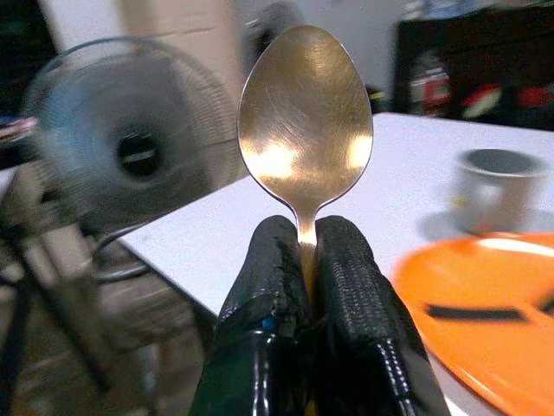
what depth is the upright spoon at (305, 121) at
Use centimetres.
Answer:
Roughly 11.3cm.
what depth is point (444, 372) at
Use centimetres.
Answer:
Roughly 23.7cm.
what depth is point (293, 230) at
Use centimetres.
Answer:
Roughly 9.7cm.
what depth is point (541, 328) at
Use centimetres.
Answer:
Roughly 25.4cm.
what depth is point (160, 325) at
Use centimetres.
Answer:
Roughly 80.2cm.
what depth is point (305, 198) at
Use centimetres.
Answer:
Roughly 11.1cm.
